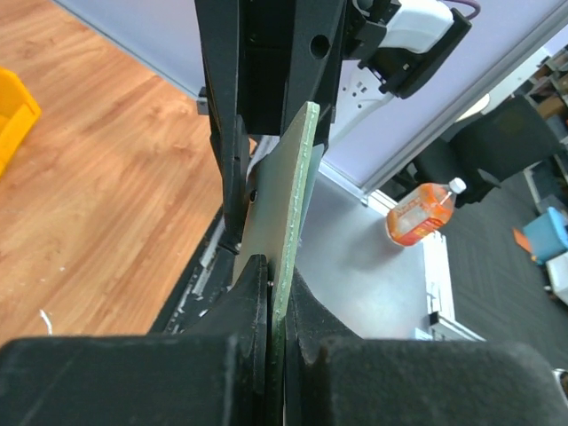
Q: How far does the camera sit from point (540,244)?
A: Around 344.9 cm.
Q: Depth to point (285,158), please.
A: Its depth is about 12.9 cm.
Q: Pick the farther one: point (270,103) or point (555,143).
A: The more distant is point (555,143).
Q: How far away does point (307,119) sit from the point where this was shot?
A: Looks like 11.3 cm.
